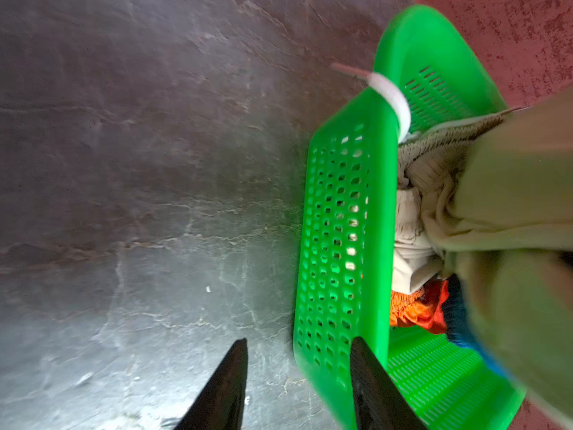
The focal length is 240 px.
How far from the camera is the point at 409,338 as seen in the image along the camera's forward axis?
8.83 inches

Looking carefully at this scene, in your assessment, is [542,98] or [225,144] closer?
[225,144]

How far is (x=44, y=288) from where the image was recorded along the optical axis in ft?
0.372

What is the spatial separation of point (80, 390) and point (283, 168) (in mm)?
161

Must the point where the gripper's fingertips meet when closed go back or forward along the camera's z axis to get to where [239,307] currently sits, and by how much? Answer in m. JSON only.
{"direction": "forward", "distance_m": 0.073}

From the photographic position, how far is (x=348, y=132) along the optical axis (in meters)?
0.137

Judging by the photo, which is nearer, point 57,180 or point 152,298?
point 57,180

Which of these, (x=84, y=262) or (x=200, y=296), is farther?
(x=200, y=296)

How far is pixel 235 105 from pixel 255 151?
3.1 cm

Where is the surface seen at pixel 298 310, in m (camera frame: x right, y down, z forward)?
(0.009, 0.067, 0.182)

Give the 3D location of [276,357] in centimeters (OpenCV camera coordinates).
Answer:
(-0.7, 10.0, 18.4)

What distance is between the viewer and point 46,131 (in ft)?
0.373

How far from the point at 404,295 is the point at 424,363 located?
0.199ft

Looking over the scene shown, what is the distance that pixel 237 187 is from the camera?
166mm

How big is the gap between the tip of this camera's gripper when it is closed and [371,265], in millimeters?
48

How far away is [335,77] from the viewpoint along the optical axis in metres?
0.222

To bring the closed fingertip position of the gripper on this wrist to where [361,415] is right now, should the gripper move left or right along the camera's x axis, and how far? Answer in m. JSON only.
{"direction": "right", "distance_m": 0.021}

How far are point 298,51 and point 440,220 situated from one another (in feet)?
0.553

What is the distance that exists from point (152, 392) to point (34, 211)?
10.2 cm

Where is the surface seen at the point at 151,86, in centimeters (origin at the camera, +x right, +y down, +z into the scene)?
(-7.4, -6.6, 13.7)

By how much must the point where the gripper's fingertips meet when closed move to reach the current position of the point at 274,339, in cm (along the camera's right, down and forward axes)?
(-1.3, 3.7, 8.9)

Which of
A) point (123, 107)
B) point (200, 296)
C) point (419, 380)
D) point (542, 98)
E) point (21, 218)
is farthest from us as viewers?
point (542, 98)

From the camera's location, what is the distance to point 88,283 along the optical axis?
0.122 m

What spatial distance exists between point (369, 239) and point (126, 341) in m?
0.134

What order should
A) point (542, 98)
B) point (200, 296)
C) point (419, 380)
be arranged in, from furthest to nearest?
point (542, 98)
point (419, 380)
point (200, 296)

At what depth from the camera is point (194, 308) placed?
0.492ft

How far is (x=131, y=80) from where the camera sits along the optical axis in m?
0.132
